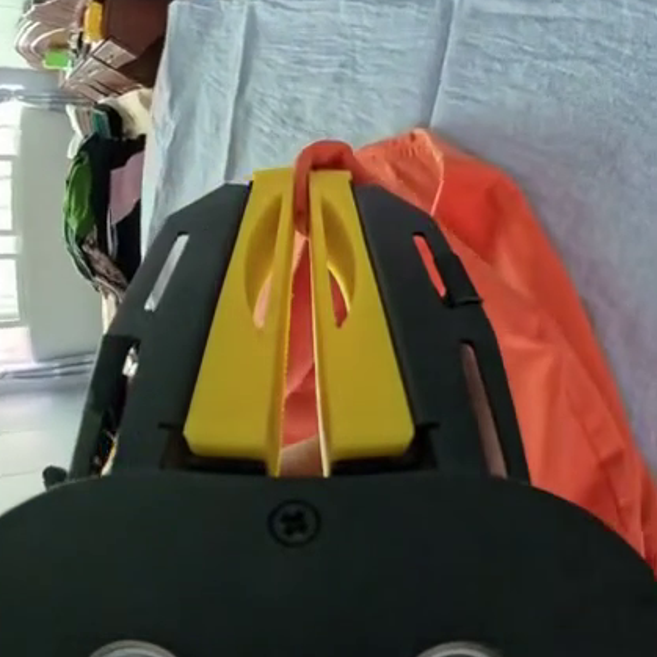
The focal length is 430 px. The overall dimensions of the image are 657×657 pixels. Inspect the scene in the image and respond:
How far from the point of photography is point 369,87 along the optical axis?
265mm

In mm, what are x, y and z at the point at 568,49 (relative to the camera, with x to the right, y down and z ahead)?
(118, -122, 160)

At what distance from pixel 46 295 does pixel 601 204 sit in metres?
3.47

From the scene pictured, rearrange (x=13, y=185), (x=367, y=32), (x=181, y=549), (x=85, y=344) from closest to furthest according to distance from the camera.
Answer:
(x=181, y=549), (x=367, y=32), (x=13, y=185), (x=85, y=344)

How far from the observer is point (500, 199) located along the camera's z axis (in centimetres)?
19.9

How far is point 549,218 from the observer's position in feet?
0.64

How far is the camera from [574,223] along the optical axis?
0.608 feet

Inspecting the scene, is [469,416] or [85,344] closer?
[469,416]

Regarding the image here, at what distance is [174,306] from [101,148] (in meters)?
1.51

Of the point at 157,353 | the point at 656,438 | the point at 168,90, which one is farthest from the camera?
the point at 168,90

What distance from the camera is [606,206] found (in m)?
0.17

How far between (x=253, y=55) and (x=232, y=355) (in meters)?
0.40

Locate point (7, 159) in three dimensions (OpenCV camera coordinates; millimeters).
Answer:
(-2206, -1000, 2337)

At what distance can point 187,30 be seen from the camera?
0.46 meters

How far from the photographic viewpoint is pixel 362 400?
72 millimetres

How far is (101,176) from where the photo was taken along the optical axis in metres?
1.29

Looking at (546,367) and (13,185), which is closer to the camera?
(546,367)

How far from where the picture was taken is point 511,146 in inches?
7.84

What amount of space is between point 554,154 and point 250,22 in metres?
0.34

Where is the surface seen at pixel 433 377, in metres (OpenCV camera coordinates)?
(0.017, 0.009, 0.074)

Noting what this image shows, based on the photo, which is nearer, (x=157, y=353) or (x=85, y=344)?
(x=157, y=353)

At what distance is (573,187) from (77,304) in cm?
348.7

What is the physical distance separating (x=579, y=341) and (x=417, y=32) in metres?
0.20
